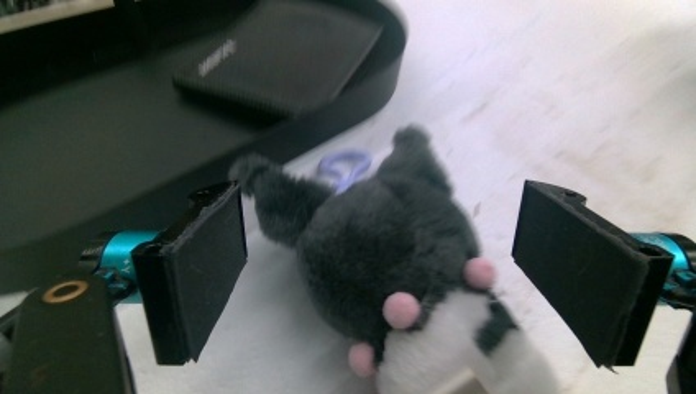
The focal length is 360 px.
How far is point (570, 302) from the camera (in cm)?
8.1
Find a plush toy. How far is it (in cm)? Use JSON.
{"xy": [398, 274], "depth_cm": 10.7}
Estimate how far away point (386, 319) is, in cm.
10.4
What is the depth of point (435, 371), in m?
0.088
